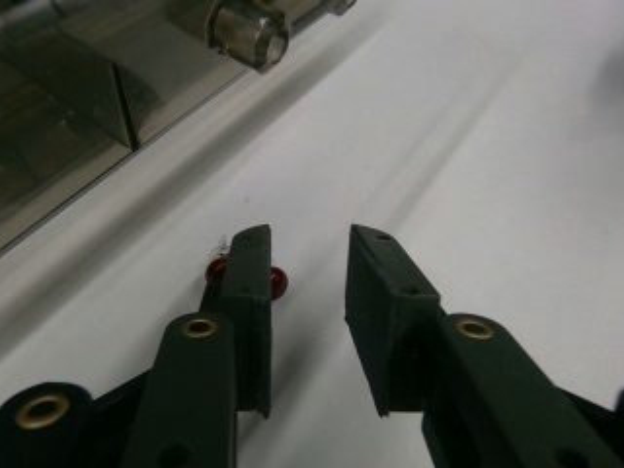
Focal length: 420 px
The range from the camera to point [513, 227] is 16.4 cm.
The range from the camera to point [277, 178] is 16.5 cm.
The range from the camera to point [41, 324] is 12.3 cm.
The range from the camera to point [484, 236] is 16.0 cm.
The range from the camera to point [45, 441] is 4.7 cm.
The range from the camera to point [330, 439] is 11.7 cm.
